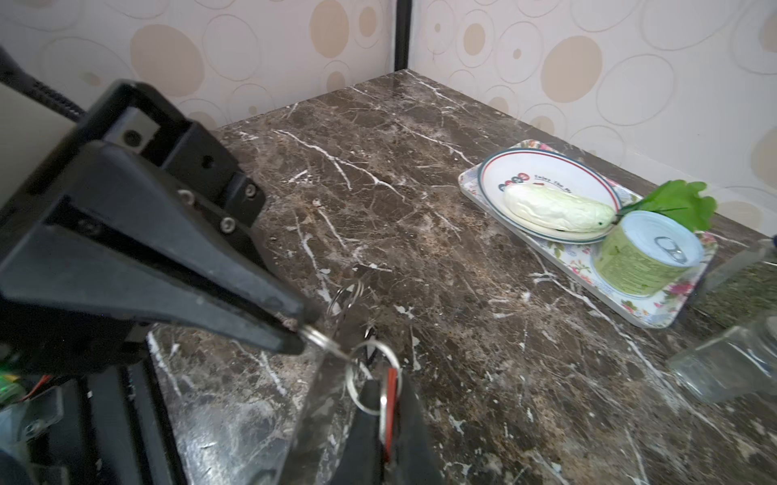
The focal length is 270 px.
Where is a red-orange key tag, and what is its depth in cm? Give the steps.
Position in the image: (389, 374)
Endpoints: (384, 460), (390, 367)
Apparent size = √((390 − 384)² + (460 − 367)²) = 93 px
Real size ≈ 2.8 cm
Depth = focal length × real size ÷ apparent size = 270 × 2.8 ÷ 93 = 8.1 cm
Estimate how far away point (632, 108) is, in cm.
47.7
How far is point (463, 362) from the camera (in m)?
0.269
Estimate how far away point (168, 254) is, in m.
0.081
